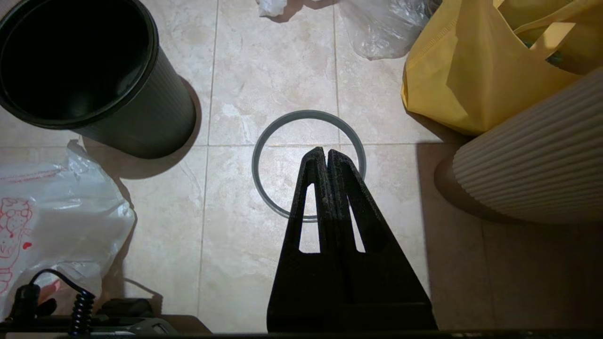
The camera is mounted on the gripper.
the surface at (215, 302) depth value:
61 cm
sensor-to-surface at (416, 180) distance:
67 cm
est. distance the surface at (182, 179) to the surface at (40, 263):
29 cm
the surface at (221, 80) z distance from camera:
72 cm
